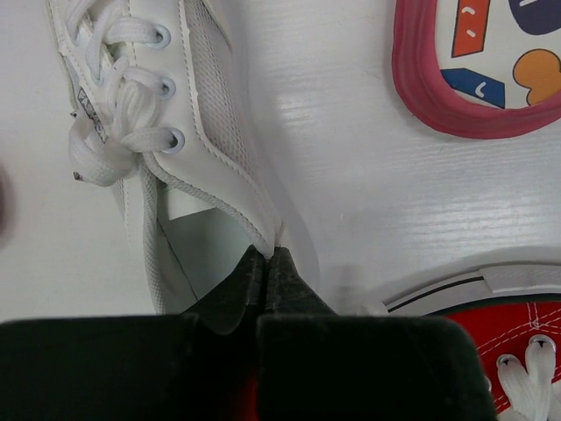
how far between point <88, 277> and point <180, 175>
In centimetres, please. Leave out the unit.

15.4

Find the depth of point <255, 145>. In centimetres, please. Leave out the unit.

18.8

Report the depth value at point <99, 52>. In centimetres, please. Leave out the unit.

12.9

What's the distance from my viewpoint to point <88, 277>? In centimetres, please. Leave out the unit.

22.9

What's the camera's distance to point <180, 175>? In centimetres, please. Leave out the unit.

12.1

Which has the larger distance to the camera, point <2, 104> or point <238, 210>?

point <2, 104>

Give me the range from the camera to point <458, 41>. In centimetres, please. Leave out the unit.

12.8

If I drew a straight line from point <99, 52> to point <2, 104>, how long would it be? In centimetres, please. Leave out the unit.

12.8

